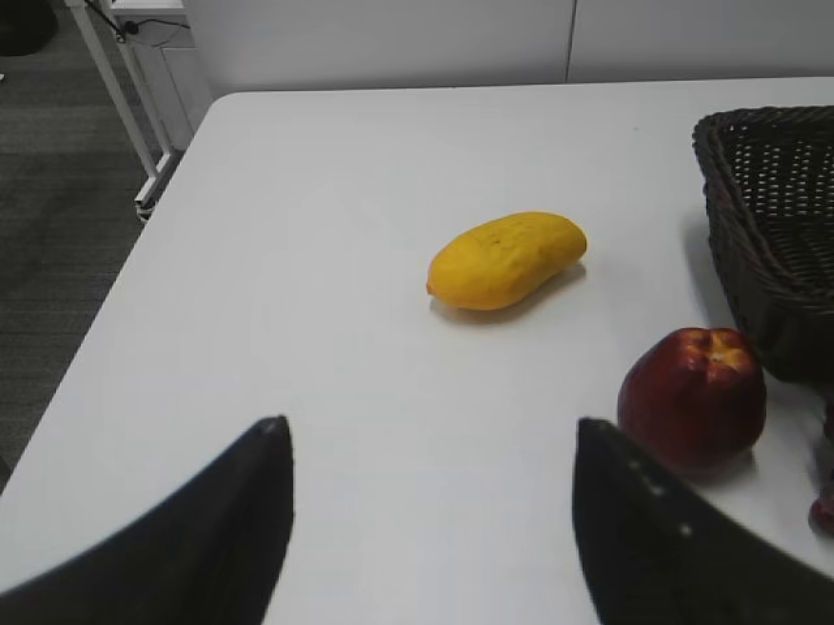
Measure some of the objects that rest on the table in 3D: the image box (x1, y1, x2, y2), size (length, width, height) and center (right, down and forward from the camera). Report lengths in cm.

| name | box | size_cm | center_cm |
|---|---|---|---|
| yellow mango | [427, 212, 586, 310] | [11.4, 5.4, 5.1] | [6.5, -3.1, 46.3] |

